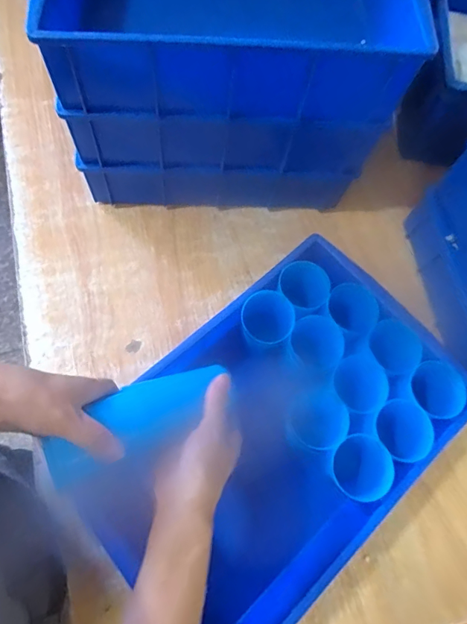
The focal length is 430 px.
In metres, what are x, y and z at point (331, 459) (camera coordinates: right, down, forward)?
(0.102, 0.154, 0.484)

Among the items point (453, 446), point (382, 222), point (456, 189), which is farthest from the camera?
point (382, 222)

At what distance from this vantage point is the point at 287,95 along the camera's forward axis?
1.507 feet

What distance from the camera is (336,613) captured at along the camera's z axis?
536 mm

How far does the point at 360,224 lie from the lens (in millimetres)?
686

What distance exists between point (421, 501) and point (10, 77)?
0.930m

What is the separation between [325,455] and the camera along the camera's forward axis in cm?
48.6

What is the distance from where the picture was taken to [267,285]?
53.0 centimetres

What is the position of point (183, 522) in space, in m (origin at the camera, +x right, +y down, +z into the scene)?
(-0.043, 0.172, 0.377)

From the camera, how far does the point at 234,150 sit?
0.539 meters

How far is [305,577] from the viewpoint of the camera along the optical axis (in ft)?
1.480

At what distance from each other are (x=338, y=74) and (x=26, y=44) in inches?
23.41

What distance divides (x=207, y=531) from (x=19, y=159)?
60.8cm

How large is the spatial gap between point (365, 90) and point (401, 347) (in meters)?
0.295

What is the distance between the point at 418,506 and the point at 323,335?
25.4 cm

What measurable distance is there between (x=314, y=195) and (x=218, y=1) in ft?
1.134

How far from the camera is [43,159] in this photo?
2.195ft

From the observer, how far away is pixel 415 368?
0.516m

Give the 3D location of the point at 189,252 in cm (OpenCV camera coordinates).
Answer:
(-6.8, -9.2, 64.5)

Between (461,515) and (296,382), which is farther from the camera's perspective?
(461,515)

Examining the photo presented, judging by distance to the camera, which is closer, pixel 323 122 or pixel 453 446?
pixel 323 122

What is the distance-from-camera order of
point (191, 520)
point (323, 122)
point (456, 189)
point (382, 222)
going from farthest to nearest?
point (382, 222) → point (456, 189) → point (323, 122) → point (191, 520)

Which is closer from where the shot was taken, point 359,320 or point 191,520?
point 191,520
